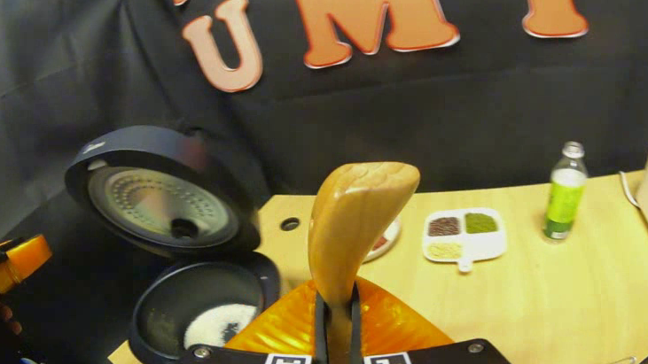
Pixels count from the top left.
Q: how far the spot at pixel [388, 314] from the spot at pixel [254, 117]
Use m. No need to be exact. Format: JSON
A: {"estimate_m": 0.75}
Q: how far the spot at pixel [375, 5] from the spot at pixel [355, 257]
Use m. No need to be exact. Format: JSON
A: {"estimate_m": 0.60}
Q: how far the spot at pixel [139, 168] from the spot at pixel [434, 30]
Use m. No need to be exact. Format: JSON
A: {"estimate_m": 0.59}
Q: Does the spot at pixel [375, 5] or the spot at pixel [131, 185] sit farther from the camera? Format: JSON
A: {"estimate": "spot at pixel [375, 5]"}
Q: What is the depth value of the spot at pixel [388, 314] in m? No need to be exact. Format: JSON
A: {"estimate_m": 0.10}
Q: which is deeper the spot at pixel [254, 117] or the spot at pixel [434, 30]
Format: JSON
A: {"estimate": "spot at pixel [254, 117]"}
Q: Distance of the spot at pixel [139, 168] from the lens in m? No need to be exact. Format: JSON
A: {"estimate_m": 0.24}
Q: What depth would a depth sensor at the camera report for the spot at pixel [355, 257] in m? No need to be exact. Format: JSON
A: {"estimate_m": 0.10}
